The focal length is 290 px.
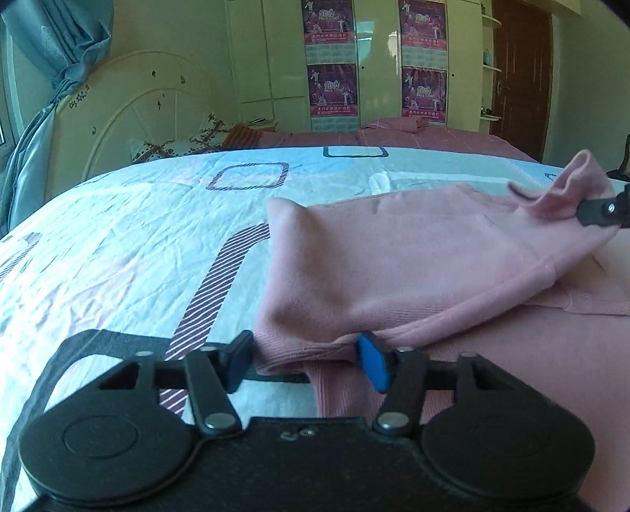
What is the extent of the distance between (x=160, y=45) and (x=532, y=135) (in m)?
3.641

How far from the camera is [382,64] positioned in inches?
74.28

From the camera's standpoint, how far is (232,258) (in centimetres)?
24.3

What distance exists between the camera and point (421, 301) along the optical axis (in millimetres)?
166

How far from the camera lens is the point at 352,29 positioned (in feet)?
5.647

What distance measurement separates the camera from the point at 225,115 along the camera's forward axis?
1.922 m

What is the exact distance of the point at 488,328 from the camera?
154mm

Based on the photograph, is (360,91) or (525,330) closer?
(525,330)

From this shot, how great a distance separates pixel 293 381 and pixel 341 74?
2.450 metres

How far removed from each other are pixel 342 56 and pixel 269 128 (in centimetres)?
85.5

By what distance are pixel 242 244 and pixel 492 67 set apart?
3.061 meters

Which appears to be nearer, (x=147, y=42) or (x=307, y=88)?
(x=147, y=42)

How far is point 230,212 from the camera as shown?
12.28 inches

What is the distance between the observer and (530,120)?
2281 millimetres

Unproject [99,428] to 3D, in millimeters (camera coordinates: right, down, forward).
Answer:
(-47, 37, 46)

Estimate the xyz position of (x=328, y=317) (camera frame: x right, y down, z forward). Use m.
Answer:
(0.011, 0.027, 0.157)

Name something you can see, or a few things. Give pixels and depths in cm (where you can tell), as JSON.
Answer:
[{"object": "lifted cuff", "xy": [571, 185]}, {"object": "white-and-blue patterned sheet", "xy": [118, 244], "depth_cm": 26.9}, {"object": "white headboard", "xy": [130, 126], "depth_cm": 92.0}, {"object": "brown door", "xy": [520, 67], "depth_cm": 193.8}, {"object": "small pink sweater", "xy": [394, 256], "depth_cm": 21.1}]

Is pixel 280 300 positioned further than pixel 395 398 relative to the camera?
Yes
